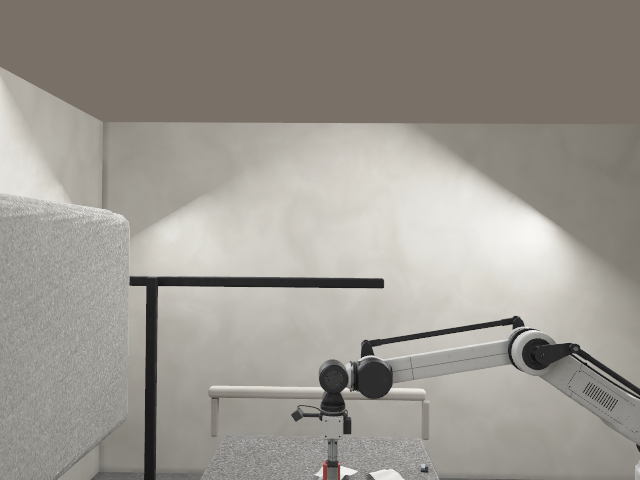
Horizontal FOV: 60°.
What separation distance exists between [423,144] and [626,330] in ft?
6.074

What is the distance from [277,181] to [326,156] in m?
0.375

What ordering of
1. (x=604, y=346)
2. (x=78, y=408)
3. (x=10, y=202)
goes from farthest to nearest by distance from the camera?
(x=604, y=346) → (x=78, y=408) → (x=10, y=202)

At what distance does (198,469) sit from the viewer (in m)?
3.781

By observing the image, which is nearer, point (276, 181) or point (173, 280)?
point (173, 280)

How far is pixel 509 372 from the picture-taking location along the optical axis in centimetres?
374.2

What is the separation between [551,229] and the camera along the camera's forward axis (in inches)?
147.45

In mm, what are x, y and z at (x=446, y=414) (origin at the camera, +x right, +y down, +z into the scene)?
(855, 1180, 3749)

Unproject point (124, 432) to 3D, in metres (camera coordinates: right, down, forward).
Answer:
(-1.338, 1.318, 3.794)

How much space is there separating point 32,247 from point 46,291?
0.163 metres

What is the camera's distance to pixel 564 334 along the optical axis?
3.737 meters

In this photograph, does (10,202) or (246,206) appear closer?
(10,202)

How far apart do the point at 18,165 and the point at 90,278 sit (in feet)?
3.658

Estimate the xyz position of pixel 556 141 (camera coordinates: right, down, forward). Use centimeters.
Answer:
(160.0, -66.6, 375.0)

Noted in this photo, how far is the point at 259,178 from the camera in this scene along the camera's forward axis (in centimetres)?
379.1

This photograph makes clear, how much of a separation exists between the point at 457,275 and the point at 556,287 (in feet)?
2.196

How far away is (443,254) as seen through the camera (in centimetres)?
375.9

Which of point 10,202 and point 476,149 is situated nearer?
point 10,202

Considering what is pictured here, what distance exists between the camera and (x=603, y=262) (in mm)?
3736

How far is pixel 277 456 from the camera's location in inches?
84.67

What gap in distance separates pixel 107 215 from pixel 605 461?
11.556ft

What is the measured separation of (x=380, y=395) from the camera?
4.493 feet

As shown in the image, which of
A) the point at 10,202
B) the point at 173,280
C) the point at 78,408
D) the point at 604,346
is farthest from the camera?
the point at 604,346
